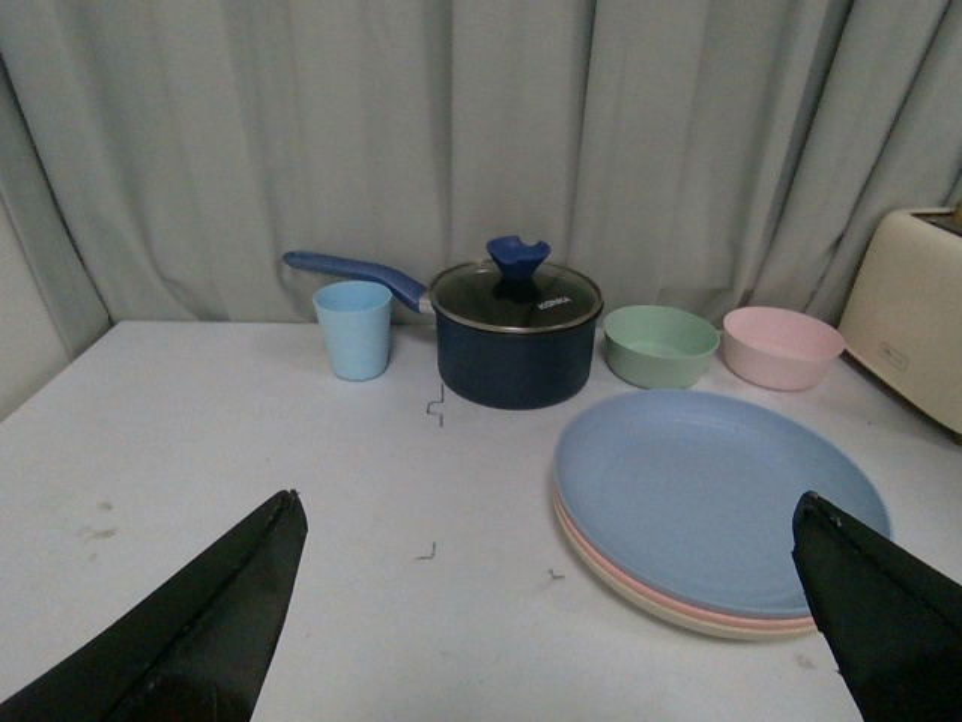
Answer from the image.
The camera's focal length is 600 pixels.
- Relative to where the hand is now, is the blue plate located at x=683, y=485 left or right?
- Right
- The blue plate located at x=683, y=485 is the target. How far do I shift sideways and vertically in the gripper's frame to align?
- 151mm right and 245mm down
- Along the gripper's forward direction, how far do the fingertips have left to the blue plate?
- 286mm
